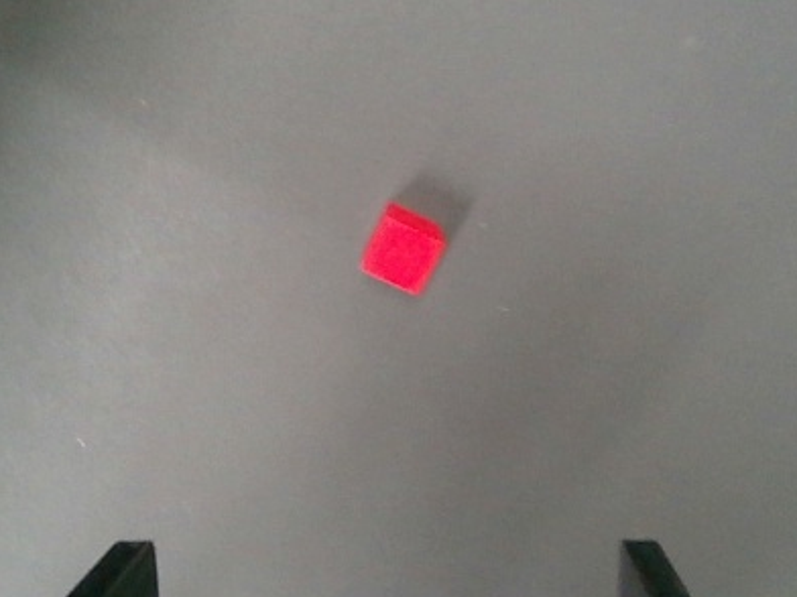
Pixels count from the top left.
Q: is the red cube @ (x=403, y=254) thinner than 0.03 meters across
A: no
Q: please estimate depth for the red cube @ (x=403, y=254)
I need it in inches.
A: 17.5
